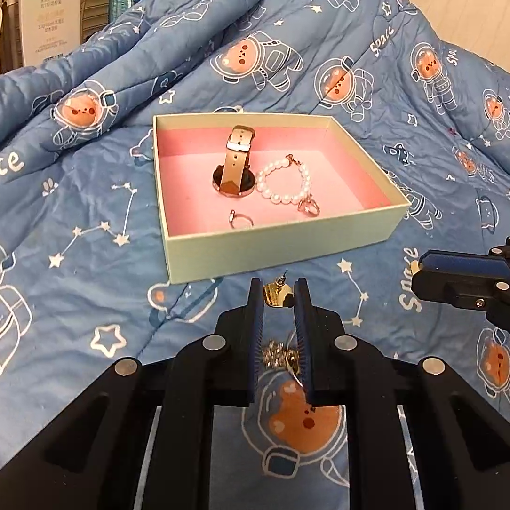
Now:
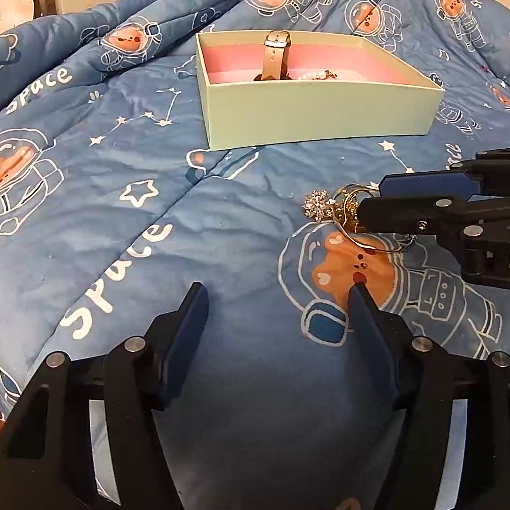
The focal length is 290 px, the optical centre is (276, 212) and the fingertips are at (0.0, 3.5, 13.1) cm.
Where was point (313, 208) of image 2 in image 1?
[269, 360]
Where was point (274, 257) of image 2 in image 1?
[237, 411]
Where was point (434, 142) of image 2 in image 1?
[393, 249]
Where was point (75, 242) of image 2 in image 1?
[60, 394]
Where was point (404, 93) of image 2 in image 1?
[368, 215]
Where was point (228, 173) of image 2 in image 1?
[189, 315]
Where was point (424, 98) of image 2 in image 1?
[388, 217]
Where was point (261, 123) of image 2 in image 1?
[220, 262]
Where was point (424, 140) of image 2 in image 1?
[383, 249]
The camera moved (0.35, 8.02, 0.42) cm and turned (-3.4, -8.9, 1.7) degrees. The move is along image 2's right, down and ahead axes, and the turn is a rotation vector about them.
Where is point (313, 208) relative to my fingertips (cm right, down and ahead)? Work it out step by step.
Same point in image 1: (269, 360)
Lens distortion: too large to triangulate
Estimated depth ≈ 15.6 cm
Right of the camera = (x − centre x) × depth / focal length = (313 − 276) × 15.6 / 290 = 2.0 cm
Down from the camera = (y − centre y) × depth / focal length = (208 − 212) × 15.6 / 290 = -0.2 cm
Offset = (right, down, depth) − fingertips = (2.0, -0.2, 15.6) − (0.0, 3.5, 13.1) = (2.0, -3.7, 2.5) cm
Is that point where the fingertips would close? no
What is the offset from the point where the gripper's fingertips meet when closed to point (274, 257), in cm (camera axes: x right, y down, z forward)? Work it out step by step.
Same point in image 1: (237, 411)
Lens distortion: too large to triangulate
Estimated depth ≈ 13.4 cm
Right of the camera = (x − centre x) × depth / focal length = (274 − 276) × 13.4 / 290 = -0.1 cm
Down from the camera = (y − centre y) × depth / focal length = (257 − 212) × 13.4 / 290 = 2.1 cm
Offset = (right, down, depth) − fingertips = (-0.1, 2.1, 13.4) − (0.0, 3.5, 13.1) = (-0.1, -1.4, 0.3) cm
Is that point where the fingertips would close? maybe
